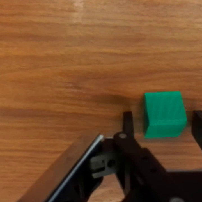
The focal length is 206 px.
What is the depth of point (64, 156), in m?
0.104
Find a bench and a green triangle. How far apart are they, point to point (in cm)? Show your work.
Bench: at (63, 70), depth: about 16.9 cm
Green triangle: at (165, 112), depth: about 15.9 cm
Gap across the image: about 8.9 cm
Depth gap = 16.9 - 15.9 = 1.0 cm
Distance = sqrt(gap across the image^2 + depth gap^2) = sqrt(8.9^2 + 1.0^2) = 9.0 cm
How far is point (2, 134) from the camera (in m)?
0.179
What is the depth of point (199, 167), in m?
0.193
